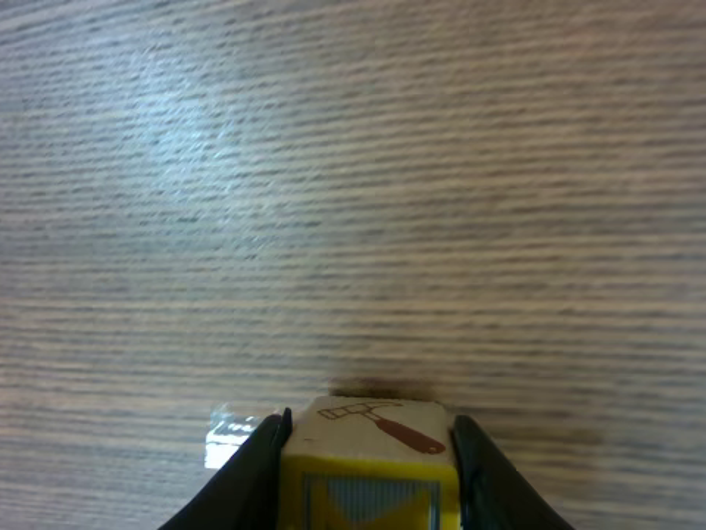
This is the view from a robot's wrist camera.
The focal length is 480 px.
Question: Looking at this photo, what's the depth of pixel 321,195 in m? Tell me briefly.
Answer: Estimated at 0.103 meters.

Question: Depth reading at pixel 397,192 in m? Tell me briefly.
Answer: I'd estimate 0.098 meters.

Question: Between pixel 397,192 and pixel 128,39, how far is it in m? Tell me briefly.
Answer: Roughly 0.070 meters in a straight line.

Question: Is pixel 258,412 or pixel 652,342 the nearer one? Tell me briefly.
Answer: Pixel 652,342, by the look of it.

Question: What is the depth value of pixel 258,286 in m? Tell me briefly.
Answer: Pixel 258,286 sits about 0.111 meters away.

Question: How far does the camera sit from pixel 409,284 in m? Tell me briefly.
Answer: I'd estimate 0.101 meters.

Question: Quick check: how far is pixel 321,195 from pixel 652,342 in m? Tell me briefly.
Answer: It comes to 0.073 meters.

